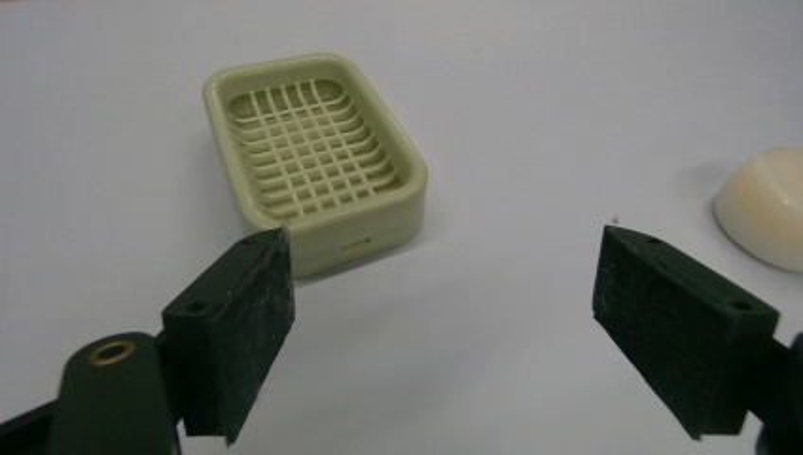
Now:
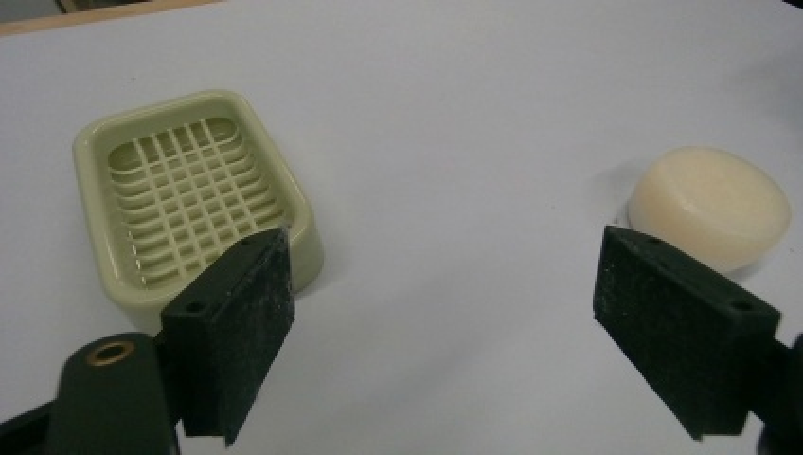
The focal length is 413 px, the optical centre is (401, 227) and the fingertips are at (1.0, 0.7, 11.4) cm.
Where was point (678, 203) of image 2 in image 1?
[778, 198]
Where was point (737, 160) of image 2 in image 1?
out of view
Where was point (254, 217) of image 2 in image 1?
[364, 171]
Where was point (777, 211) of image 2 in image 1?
out of view
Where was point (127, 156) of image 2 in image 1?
[244, 106]
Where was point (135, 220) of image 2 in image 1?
[255, 164]
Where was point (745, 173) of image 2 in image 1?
out of view
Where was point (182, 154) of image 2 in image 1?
[293, 110]
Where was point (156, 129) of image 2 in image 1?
[270, 85]
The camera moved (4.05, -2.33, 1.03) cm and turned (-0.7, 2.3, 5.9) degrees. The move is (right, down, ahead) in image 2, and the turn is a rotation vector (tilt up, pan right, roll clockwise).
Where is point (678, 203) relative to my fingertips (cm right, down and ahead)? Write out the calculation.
Match in image 1: (778, 198)
Lens distortion: small
Corrected for the turn = (778, 198) rotated by (0.7, -2.3, -5.9) degrees = (744, 158)
Parallax in x = 744 - 678 = 66 px
Pixels from centre = 744 - 401 = 343 px
Depth = (focal length * move right - pixels from centre * move ahead) / parallax = (413 * 4.05 - 343 * 1.03) / 66 = (1672.65 - 353.29) / 66 = 1319.36 / 66 = 20.0 cm
Right of the camera = (x - centre x) * depth / focal length = (678 - 401) * 20.0 / 413 = 13.4 cm
Down from the camera = (y - centre y) * depth / focal length = (203 - 227) * 20.0 / 413 = -1.2 cm
From the fingertips = (right, down, depth) - fingertips = (13.4, -1.2, 20.0) - (1.0, 0.7, 11.4) = (12.4, -1.9, 8.6) cm
Between the fingers? no
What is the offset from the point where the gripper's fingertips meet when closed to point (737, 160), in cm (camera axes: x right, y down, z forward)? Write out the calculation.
Match in image 1: out of view, so can't triangulate
Depth by eye: about 21.2 cm
Right of the camera: about 17.5 cm
Down from the camera: about -3.5 cm
From the fingertips = (right, down, depth) - fingertips = (17.5, -3.5, 21.2) - (1.0, 0.7, 11.4) = (16.5, -4.2, 9.8) cm
Between the fingers? no
